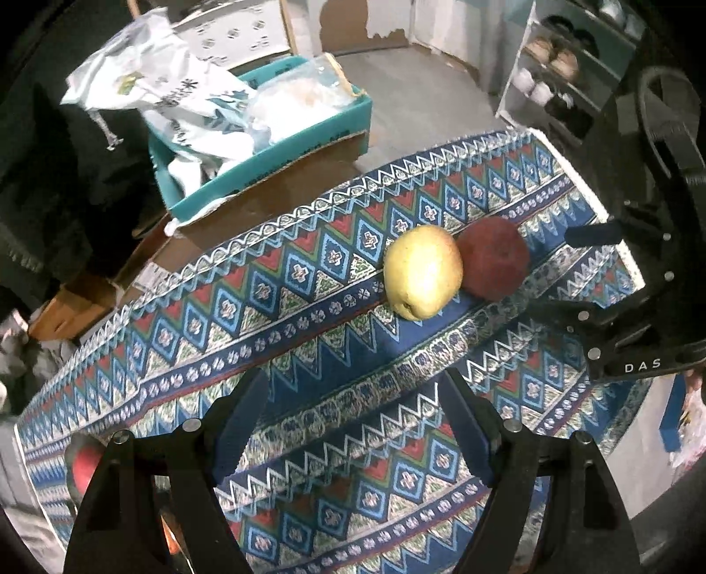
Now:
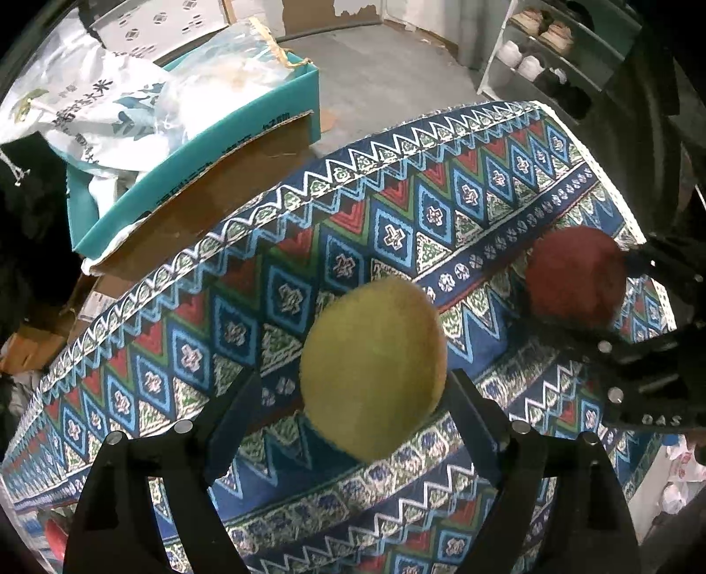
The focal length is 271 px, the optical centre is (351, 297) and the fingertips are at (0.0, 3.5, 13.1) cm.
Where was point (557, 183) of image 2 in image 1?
[541, 187]
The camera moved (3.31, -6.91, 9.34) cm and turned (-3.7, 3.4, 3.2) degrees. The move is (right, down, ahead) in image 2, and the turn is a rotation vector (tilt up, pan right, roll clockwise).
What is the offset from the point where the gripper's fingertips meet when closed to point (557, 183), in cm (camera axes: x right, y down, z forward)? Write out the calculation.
Match in image 1: (541, 187)
Lens distortion: too large to triangulate
Estimated depth: about 17.9 cm
Right of the camera: about 18.9 cm
Down from the camera: about -10.5 cm
From the fingertips = (right, down, depth) - fingertips = (18.9, -10.5, 17.9) - (0.0, 3.5, 13.1) = (18.9, -14.0, 4.8) cm
If I closed now, would that point be between the fingertips? no
